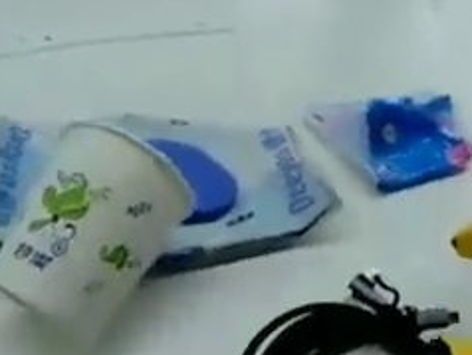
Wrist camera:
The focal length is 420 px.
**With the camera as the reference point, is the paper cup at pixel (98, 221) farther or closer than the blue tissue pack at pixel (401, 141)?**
closer

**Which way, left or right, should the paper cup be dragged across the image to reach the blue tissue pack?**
right

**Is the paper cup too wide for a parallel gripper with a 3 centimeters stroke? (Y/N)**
Y

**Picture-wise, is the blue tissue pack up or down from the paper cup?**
up

